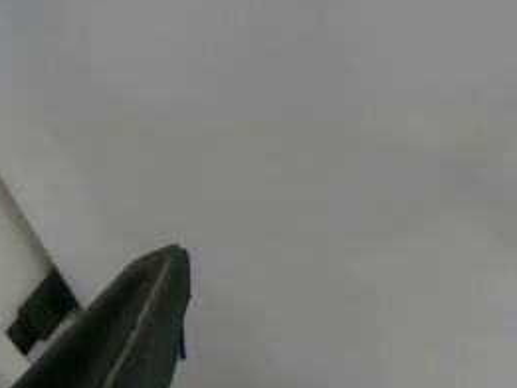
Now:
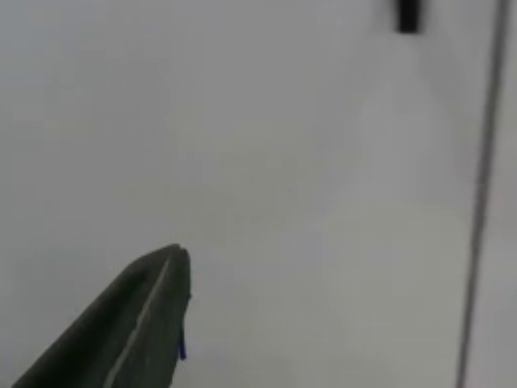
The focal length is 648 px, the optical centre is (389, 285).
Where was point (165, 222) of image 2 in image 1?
[344, 265]
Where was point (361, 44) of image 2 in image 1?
out of view
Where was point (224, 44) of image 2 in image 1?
[468, 112]
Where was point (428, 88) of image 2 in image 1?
out of view
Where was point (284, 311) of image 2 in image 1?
[439, 373]
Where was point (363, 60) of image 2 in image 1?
out of view
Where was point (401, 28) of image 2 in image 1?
out of view
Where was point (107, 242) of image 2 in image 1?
[279, 270]
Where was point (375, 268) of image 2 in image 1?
out of view
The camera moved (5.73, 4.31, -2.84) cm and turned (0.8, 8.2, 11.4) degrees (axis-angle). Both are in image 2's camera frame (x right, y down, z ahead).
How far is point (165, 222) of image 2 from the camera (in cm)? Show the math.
Match in image 1: (344, 265)
Lens distortion: small
With the camera's turn undone = (344, 265) rotated by (-0.8, -8.2, -11.4) degrees = (248, 293)
Disparity in x = 248 - 165 = 83 px
Pixels from centre = 248 - 389 = -141 px
Depth = (focal length * move right - pixels from centre * move ahead) / disparity = (648 * 5.73 - (-141) * (-2.84)) / 83 = (3713.04 - 400.44) / 83 = 3312.6 / 83 = 39.9 cm
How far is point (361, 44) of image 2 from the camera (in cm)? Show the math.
Match in image 1: out of view, so can't triangulate
Estimated depth ~ 30.0 cm
